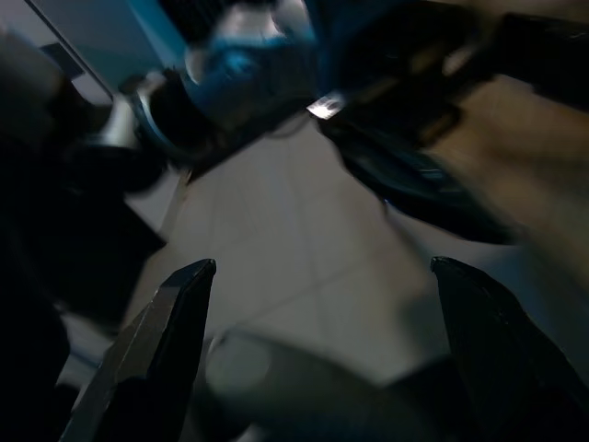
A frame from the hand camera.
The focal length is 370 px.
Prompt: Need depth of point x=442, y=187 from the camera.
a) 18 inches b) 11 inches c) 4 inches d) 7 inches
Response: c

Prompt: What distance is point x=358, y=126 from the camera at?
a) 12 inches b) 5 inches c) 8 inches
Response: b

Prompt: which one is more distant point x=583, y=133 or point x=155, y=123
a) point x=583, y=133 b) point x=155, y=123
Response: b

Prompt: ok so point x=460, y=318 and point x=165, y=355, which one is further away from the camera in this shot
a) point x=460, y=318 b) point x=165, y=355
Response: a

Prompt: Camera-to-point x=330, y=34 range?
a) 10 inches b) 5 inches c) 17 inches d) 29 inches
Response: b

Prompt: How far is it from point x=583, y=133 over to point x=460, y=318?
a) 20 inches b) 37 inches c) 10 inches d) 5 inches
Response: d

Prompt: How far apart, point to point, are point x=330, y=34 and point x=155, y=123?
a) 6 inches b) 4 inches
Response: a

